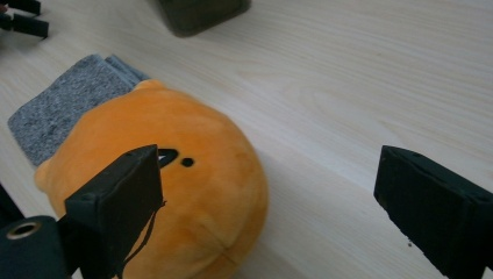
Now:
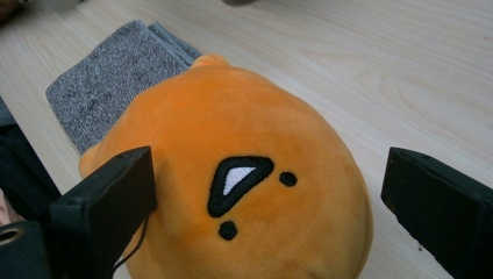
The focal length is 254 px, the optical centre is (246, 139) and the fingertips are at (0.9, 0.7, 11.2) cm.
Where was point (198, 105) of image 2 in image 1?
[128, 117]
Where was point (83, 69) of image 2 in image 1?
[43, 99]
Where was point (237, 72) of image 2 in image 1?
[164, 92]
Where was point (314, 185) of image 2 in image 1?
[206, 165]
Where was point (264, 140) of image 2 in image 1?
[173, 137]
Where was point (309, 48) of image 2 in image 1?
[244, 69]
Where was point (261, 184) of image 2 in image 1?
[166, 166]
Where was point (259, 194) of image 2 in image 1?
[164, 172]
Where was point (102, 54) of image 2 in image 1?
[62, 85]
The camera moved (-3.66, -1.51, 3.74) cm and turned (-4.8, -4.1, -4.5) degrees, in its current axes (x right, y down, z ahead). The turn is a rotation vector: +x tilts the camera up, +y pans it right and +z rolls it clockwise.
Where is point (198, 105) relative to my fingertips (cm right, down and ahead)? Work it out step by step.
Match in image 1: (128, 117)
Lens distortion: small
With the camera's turn undone = (128, 117) rotated by (4.8, 4.1, 4.5) degrees = (151, 88)
Parallax in x = 151 - 198 = -47 px
Pixels from centre = 151 - 246 = -95 px
Depth = (focal length * move right - pixels from centre * move ahead) / parallax = (254 * (-3.66) - (-95) * 3.74) / (-47) = (-929.64 - (-355.3)) / (-47) = -574.34 / (-47) = 12.2 cm
Right of the camera = (x - centre x) * depth / focal length = (198 - 246) * 12.2 / 254 = -2.3 cm
Down from the camera = (y - centre y) * depth / focal length = (105 - 139) * 12.2 / 254 = -1.6 cm
Offset = (right, down, depth) - fingertips = (-2.3, -1.6, 12.2) - (0.9, 0.7, 11.2) = (-3.2, -2.3, 1.0) cm
Between the fingers? no
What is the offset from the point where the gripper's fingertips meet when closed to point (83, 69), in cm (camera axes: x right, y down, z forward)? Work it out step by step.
Match in image 1: (43, 99)
Lens distortion: small
With the camera's turn undone = (43, 99) rotated by (4.8, 4.1, 4.5) degrees = (72, 65)
Parallax in x = 72 - 83 = -11 px
Pixels from centre = 72 - 246 = -174 px
Depth = (focal length * move right - pixels from centre * move ahead) / parallax = (254 * (-3.66) - (-174) * 3.74) / (-11) = (-929.64 - (-650.76)) / (-11) = -278.88 / (-11) = 25.4 cm
Right of the camera ≈ -16.5 cm
Down from the camera ≈ -7.1 cm
Offset = (right, down, depth) - fingertips = (-16.5, -7.1, 25.4) - (0.9, 0.7, 11.2) = (-17.4, -7.8, 14.2) cm
Between the fingers? no
